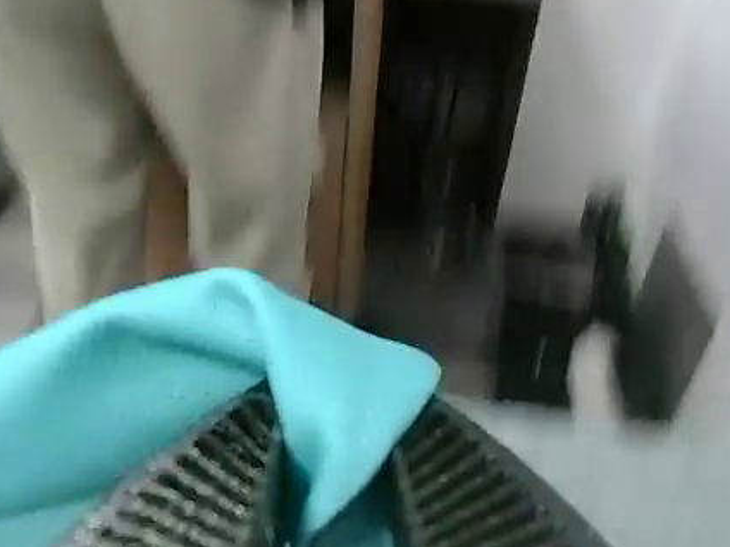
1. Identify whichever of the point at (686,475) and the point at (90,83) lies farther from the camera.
the point at (90,83)
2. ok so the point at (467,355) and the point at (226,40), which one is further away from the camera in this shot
the point at (467,355)
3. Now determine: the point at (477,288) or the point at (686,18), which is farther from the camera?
the point at (477,288)
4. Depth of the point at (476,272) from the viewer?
155.6cm
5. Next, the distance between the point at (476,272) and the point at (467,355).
21.9cm
